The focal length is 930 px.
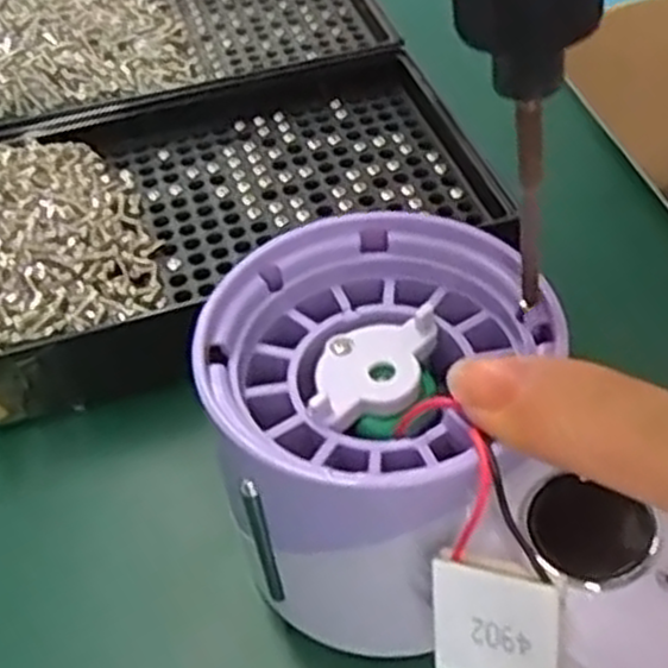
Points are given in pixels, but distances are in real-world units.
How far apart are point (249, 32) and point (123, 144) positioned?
0.232 ft

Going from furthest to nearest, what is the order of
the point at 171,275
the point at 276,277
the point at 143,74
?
the point at 143,74 > the point at 171,275 > the point at 276,277

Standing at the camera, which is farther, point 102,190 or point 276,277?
point 102,190

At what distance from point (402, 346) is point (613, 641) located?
6.2 centimetres

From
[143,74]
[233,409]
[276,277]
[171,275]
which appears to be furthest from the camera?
[143,74]

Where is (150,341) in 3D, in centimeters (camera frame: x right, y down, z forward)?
(-4.2, 0.2, 21.9)

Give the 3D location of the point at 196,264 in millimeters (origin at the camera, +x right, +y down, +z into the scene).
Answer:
(-34, -18, 238)

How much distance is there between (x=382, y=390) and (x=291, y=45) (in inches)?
7.18

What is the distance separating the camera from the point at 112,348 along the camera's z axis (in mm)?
216

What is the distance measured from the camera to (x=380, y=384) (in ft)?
0.534

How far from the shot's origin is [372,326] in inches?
6.81

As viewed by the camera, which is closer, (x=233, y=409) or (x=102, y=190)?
(x=233, y=409)

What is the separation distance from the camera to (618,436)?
127mm

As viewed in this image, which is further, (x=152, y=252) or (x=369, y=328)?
(x=152, y=252)

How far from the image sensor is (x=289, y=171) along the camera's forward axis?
0.856 feet

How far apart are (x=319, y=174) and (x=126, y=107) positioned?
62 mm

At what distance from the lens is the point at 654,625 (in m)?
0.135

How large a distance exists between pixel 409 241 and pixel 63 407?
9.8cm

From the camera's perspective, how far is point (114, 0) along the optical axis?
32.3 centimetres

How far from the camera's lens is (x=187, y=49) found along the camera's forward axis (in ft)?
1.017

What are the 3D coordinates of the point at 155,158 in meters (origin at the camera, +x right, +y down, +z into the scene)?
(-0.050, -0.050, 0.269)

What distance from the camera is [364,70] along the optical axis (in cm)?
28.5

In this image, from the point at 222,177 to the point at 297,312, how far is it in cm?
9.6
